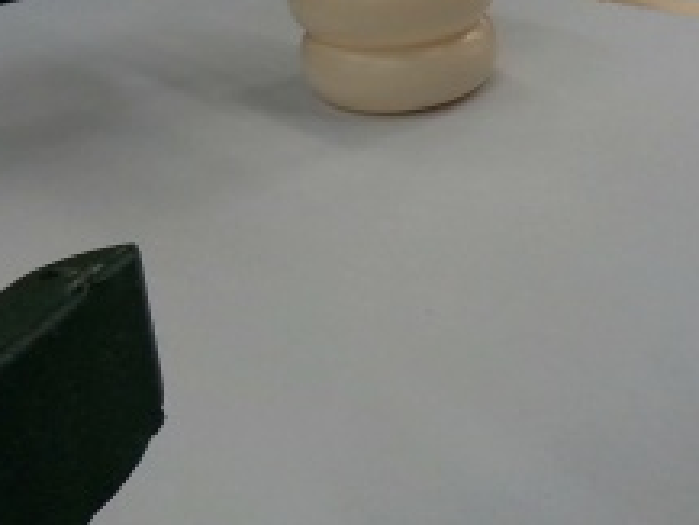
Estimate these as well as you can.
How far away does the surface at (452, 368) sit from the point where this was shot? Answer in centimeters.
20.0 centimeters

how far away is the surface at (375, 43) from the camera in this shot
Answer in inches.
12.8 inches

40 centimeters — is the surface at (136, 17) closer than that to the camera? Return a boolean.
False

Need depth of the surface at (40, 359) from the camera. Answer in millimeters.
72 millimeters

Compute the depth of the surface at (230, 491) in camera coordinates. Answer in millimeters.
179 millimeters

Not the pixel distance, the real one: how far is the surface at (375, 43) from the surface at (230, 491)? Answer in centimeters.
21.8 centimeters

